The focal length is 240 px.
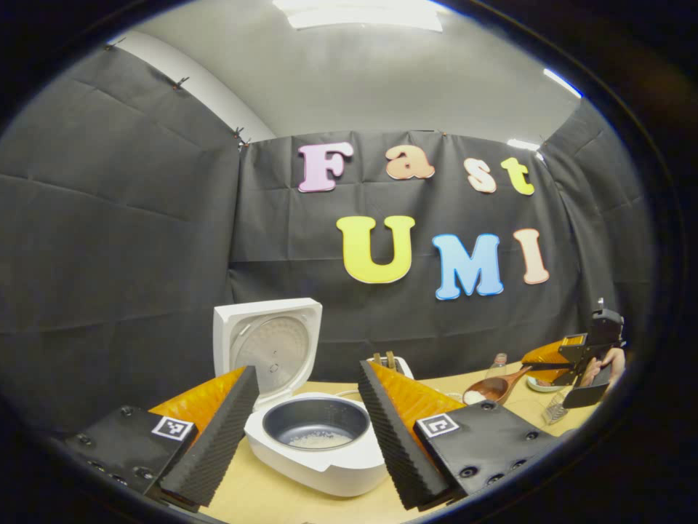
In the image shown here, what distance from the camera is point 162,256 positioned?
0.624 m

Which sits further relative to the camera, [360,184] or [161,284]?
[360,184]

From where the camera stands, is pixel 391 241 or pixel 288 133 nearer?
pixel 391 241

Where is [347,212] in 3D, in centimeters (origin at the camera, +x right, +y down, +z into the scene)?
(-0.1, -25.7, 105.5)

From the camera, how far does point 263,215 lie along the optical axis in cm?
107.5

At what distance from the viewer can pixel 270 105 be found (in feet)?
6.729

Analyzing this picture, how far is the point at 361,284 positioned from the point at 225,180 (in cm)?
90.8

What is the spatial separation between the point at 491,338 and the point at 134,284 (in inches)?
56.69

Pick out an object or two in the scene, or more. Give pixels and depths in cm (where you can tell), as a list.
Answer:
- chopstick holder [388, 361]: 64.1 cm
- wooden spoon [492, 386]
- counter [262, 495]
- rice cooker [314, 440]

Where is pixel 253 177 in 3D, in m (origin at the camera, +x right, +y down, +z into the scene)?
(-0.511, -0.541, 1.130)

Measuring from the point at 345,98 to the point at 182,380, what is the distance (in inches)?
117.16

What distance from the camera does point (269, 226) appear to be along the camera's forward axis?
106.0 centimetres

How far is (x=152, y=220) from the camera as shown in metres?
0.573

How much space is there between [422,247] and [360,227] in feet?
0.962

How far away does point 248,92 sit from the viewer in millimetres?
1759

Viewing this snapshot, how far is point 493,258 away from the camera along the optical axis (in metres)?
0.951

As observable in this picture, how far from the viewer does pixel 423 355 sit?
0.911 m

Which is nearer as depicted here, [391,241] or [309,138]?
[391,241]
